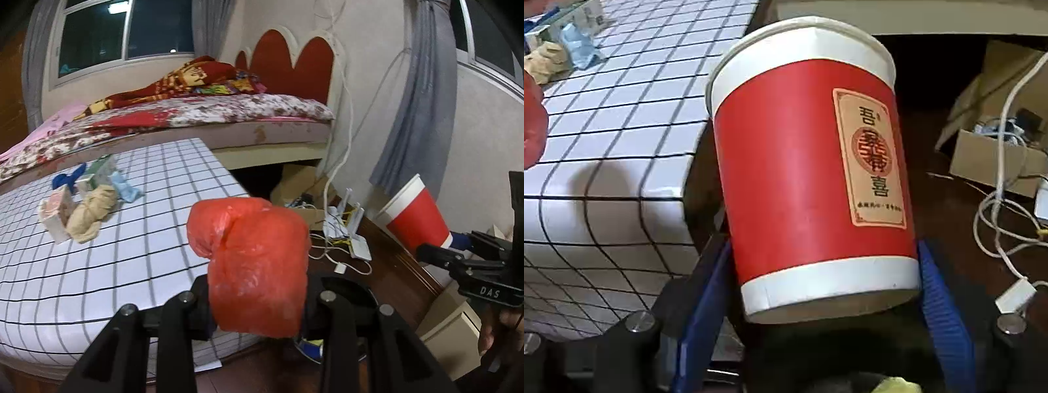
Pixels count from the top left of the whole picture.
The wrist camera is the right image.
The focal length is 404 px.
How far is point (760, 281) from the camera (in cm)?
9.5
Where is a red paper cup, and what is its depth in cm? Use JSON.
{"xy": [819, 173], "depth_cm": 10.1}
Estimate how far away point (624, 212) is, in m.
0.24
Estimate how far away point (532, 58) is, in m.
0.37
